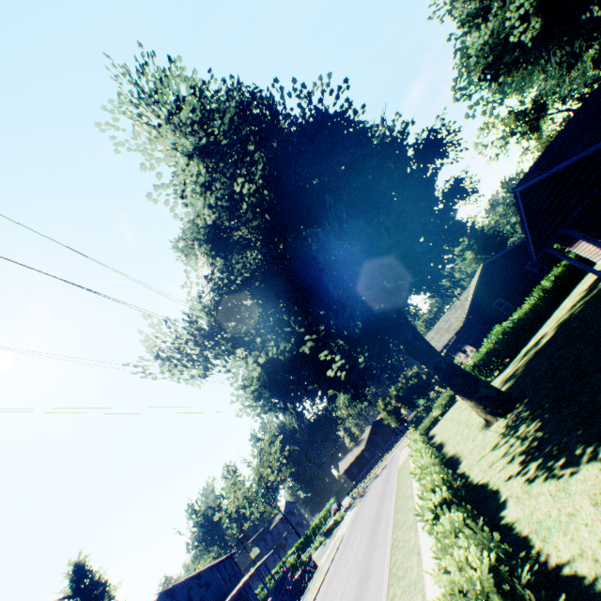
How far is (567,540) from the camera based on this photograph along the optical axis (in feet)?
19.6

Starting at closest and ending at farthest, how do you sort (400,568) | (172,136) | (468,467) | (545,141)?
(172,136) < (400,568) < (468,467) < (545,141)

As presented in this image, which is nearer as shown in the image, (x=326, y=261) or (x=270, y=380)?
(x=326, y=261)

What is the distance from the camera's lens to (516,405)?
48.8ft

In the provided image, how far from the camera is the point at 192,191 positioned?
11.1 m

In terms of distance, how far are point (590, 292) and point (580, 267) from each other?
234 inches

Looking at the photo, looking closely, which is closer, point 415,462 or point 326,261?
point 326,261

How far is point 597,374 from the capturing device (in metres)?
9.98

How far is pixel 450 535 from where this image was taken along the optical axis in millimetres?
6711

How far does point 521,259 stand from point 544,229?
62.9ft

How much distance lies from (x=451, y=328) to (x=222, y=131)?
28.0 m

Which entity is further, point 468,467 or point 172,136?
point 468,467

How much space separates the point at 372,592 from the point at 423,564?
4.54 meters

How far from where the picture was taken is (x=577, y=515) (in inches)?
246

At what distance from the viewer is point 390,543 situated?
15523mm

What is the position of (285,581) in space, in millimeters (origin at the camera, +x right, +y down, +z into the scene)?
(-1887, 34249, 36594)

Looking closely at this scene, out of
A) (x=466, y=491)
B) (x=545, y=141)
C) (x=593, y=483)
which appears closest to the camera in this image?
(x=593, y=483)

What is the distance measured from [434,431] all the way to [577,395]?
79.4 ft

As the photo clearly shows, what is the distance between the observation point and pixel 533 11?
1711 cm

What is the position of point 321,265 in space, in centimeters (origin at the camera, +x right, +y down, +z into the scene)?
(66, -111, 945)

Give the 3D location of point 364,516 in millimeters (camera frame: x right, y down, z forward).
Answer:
(6365, 21325, 29734)

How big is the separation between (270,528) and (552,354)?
290 ft

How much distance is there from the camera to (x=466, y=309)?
98.4 ft
